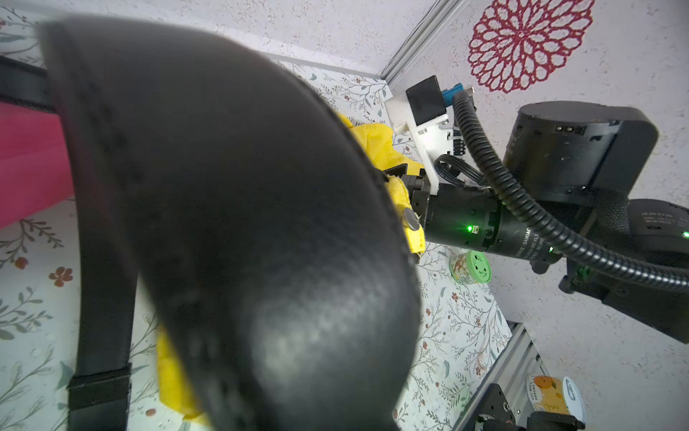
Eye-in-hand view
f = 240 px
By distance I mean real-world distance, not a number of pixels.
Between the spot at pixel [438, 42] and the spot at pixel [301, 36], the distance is 358 millimeters.
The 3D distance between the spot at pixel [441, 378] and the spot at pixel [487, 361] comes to 149 millimeters.
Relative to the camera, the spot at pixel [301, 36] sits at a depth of 525 millimeters.
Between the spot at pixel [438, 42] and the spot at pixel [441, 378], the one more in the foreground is the spot at pixel [441, 378].
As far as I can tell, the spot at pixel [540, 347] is 578 millimeters from the camera.
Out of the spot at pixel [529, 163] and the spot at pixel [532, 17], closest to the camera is the spot at pixel [529, 163].
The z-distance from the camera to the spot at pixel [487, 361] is 480 millimeters.
